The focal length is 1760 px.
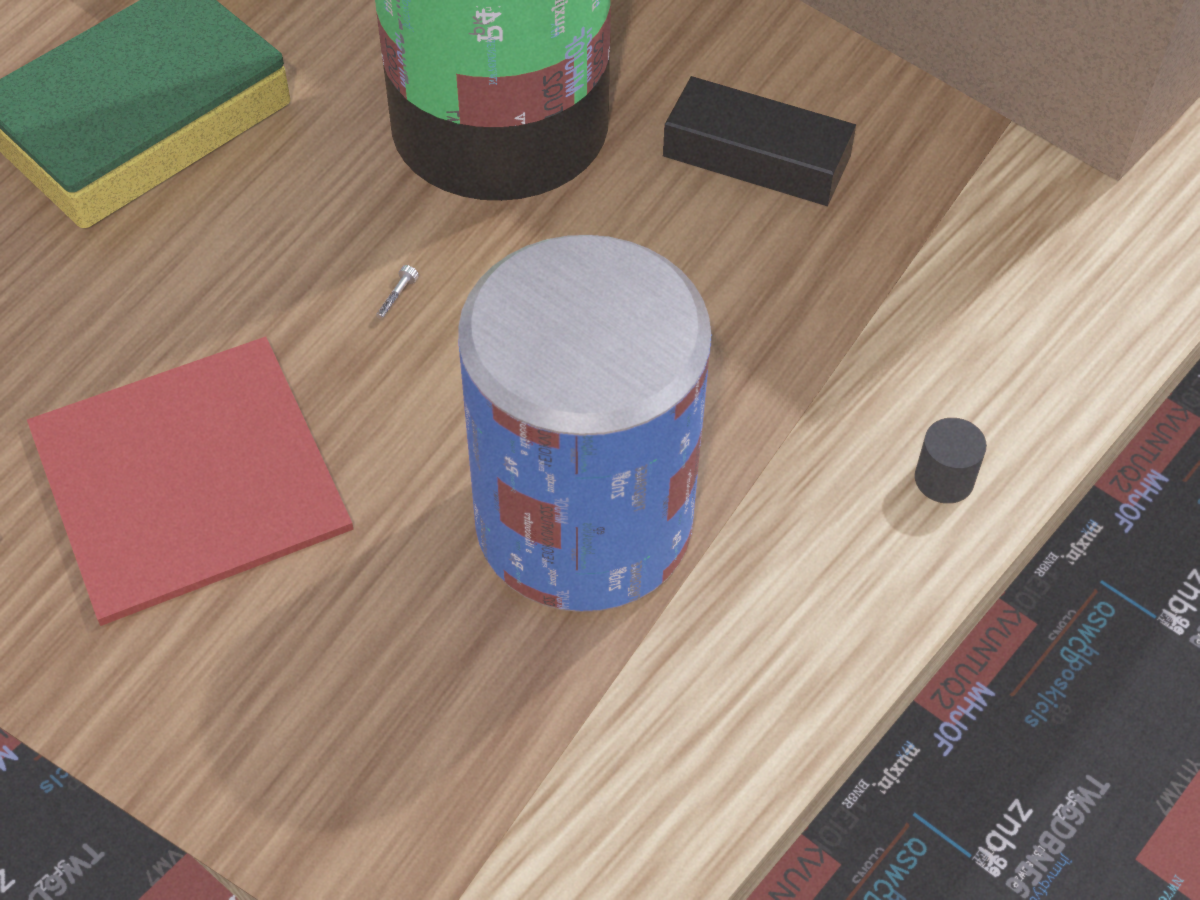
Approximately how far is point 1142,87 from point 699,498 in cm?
23.2

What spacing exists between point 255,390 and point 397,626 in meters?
0.109

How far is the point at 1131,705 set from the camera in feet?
4.307

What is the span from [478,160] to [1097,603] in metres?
0.848

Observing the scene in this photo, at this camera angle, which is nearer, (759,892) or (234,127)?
(234,127)

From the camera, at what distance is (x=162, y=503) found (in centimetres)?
60.0

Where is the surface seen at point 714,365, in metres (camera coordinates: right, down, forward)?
(0.042, -0.031, 0.642)

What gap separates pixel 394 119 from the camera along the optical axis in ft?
2.249

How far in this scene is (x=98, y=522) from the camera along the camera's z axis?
1.954ft

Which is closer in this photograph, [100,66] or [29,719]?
[29,719]

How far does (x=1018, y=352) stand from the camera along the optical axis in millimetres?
648

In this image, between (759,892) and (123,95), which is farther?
(759,892)

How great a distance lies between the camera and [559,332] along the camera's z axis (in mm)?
510

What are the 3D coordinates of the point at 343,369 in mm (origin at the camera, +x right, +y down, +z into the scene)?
(-93, -29, 639)

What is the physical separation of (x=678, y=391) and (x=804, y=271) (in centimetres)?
18.3

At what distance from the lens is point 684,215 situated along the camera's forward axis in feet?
2.241

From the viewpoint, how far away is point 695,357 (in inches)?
19.93
